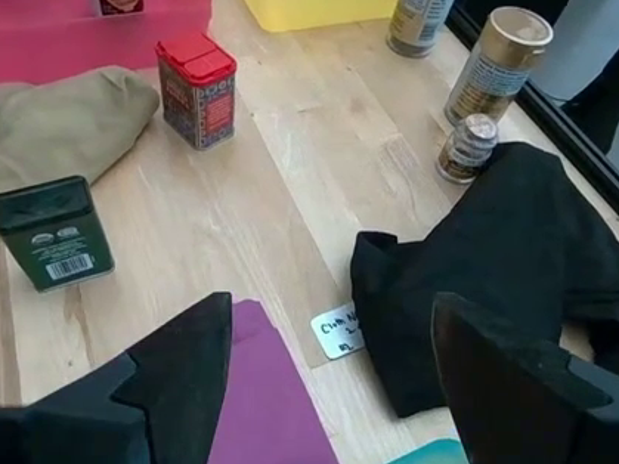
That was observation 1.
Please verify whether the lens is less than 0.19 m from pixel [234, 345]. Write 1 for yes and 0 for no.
0
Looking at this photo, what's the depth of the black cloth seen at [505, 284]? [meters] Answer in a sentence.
The distance between the lens and the black cloth seen at [505, 284] is 0.368 m.
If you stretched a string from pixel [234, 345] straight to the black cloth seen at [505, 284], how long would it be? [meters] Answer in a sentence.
The straight-line distance between pixel [234, 345] and the black cloth seen at [505, 284] is 0.208 m.
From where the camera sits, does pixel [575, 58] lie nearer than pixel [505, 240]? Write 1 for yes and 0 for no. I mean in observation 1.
0
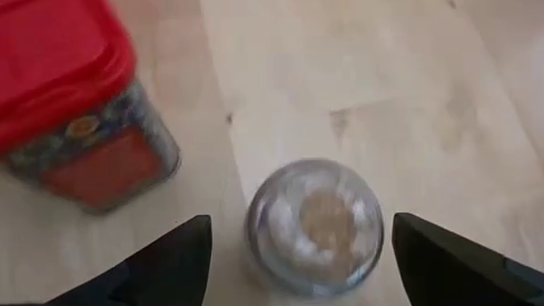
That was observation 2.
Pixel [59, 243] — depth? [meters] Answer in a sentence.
In this image, the depth of pixel [59, 243] is roughly 0.139 m.
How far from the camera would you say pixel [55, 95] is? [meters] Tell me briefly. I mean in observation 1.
The camera sees pixel [55, 95] at a depth of 0.398 m.
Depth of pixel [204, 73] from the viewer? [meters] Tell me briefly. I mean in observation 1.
The depth at pixel [204, 73] is 0.384 m.
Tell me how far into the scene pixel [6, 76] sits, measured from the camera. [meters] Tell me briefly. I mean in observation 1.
Looking through the camera, pixel [6, 76] is about 0.434 m away.
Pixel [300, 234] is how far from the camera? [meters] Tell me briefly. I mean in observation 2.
The z-distance from the camera to pixel [300, 234] is 0.092 m.
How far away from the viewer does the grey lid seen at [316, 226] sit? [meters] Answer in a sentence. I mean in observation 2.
The distance between the lens and the grey lid seen at [316, 226] is 0.093 m.
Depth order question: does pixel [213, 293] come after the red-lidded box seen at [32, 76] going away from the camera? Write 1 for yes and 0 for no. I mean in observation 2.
1
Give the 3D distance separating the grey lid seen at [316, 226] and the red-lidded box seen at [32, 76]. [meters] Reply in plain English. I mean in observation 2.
Straight-line distance, the grey lid seen at [316, 226] to the red-lidded box seen at [32, 76]: 0.073 m.
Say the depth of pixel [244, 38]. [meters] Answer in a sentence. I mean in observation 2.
The estimated depth of pixel [244, 38] from the camera is 0.180 m.
